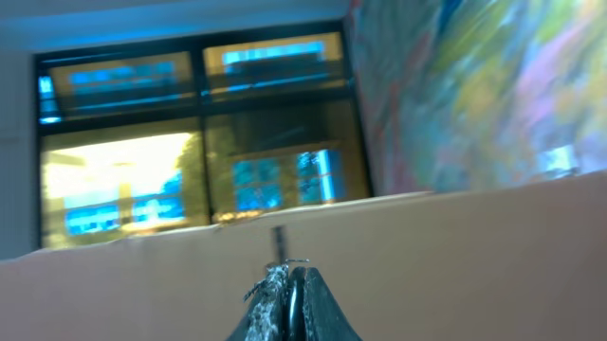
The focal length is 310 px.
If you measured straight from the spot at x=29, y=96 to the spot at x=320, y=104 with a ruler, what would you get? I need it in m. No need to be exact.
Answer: 1.8 m.
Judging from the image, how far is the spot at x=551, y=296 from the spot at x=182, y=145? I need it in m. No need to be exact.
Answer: 1.9 m.
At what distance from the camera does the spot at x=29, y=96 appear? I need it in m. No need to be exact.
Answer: 1.9 m.
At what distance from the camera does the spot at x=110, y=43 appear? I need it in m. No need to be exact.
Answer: 2.0 m.
